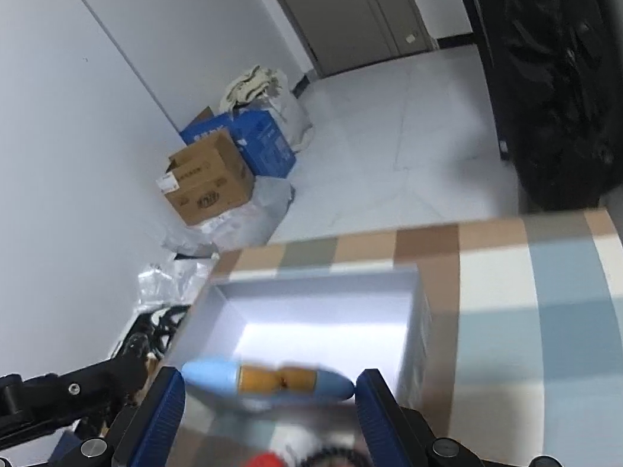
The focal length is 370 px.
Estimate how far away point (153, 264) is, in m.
1.209
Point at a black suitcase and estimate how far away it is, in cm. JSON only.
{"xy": [559, 94], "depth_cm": 27.2}
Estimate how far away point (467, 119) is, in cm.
115.7
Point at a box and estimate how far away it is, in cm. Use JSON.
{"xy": [207, 180], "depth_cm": 115.1}
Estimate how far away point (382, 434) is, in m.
0.084
